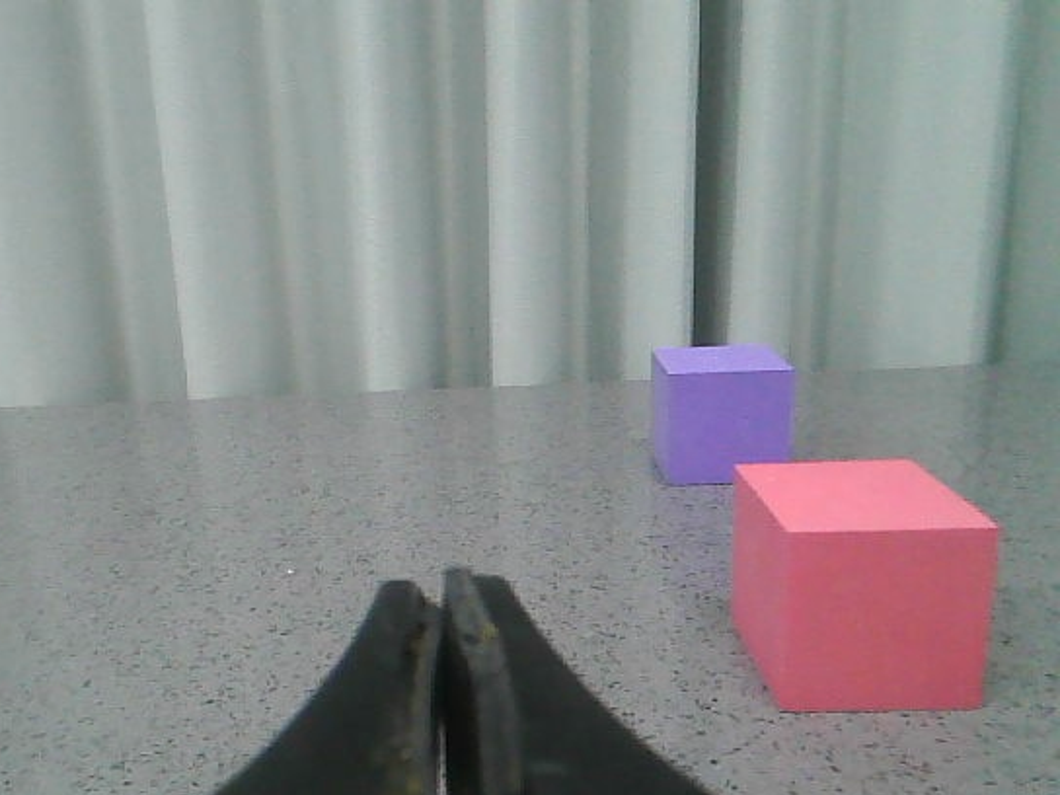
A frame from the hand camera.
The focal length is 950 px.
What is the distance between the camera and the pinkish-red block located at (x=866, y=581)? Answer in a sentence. Relative to the camera, the pinkish-red block located at (x=866, y=581) sits at a depth of 28 centimetres.
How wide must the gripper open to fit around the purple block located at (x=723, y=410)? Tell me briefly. The purple block located at (x=723, y=410) measures 7 centimetres across.
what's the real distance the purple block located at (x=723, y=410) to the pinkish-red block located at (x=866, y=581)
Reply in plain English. Straight-line distance, the purple block located at (x=723, y=410) to the pinkish-red block located at (x=866, y=581): 20 centimetres.
